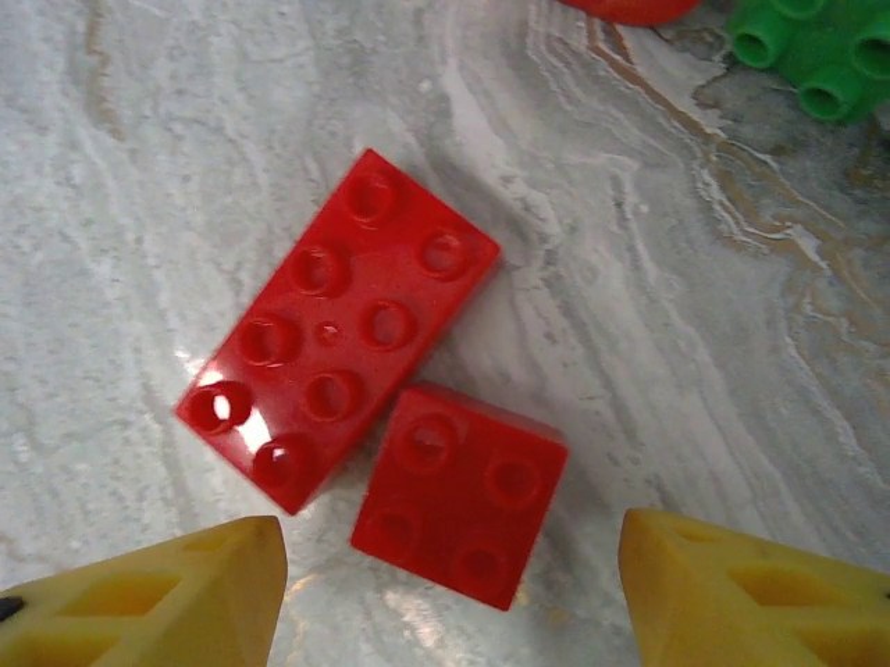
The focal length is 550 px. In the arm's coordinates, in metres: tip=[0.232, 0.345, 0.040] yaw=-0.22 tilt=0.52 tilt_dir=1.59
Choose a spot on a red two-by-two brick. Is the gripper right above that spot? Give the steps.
Red two-by-two brick: at (459, 495)
Spot straight below the gripper: (455, 534)
Offset right in the image ~ 0.000 m
Offset up in the image ~ 0.007 m
Image right, in the arm's axes = (cos(yaw), sin(yaw)) = (cos(-0.22), sin(-0.22)) = (0.976, -0.218)
Image up, in the arm's axes = (-sin(yaw), cos(yaw)) = (0.218, 0.976)
Move = offset right * image right + offset up * image up = 0.000 * (0.976, -0.218) + 0.007 * (0.218, 0.976) = (0.002, 0.007) m
New position = tip + move = (0.232, 0.345) + (0.002, 0.007) = (0.234, 0.352) m
Length of the move = sqrt(0.002**2 + 0.007**2) = 0.007 m
Lined up (within 0.02 m)? 0.007 < 0.02, so yes
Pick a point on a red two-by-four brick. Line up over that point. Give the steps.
Red two-by-four brick: at (337, 327)
Spot straight below the gripper: (455, 534)
Offset right in the image ~ -0.021 m
Offset up in the image ~ 0.038 m
Image right, in the arm's axes = (cos(yaw), sin(yaw)) = (cos(-0.22), sin(-0.22)) = (0.976, -0.218)
Image up, in the arm's axes = (-sin(yaw), cos(yaw)) = (0.218, 0.976)
Move = offset right * image right + offset up * image up = -0.021 * (0.976, -0.218) + 0.038 * (0.218, 0.976) = (-0.012, 0.042) m
New position = tip + move = (0.232, 0.345) + (-0.012, 0.042) = (0.220, 0.387) m
Length of the move = sqrt((-0.012)**2 + 0.042**2) = 0.044 m
Lined up already (within 0.02 m)? 0.044 >= 0.02, so no
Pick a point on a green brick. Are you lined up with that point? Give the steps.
Green brick: at (821, 47)
Spot straight below the gripper: (455, 534)
Offset right in the image ~ 0.064 m
Offset up in the image ~ 0.083 m
Image right, in the arm's axes = (cos(yaw), sin(yaw)) = (cos(-0.22), sin(-0.22)) = (0.976, -0.218)
Image up, in the arm's axes = (-sin(yaw), cos(yaw)) = (0.218, 0.976)
Move = offset right * image right + offset up * image up = 0.064 * (0.976, -0.218) + 0.083 * (0.218, 0.976) = (0.081, 0.067) m
New position = tip + move = (0.232, 0.345) + (0.081, 0.067) = (0.313, 0.412) m
Length of the move = sqrt(0.081**2 + 0.067**2) = 0.105 m
Lined up (within 0.02 m)? 0.105 >= 0.02, so no
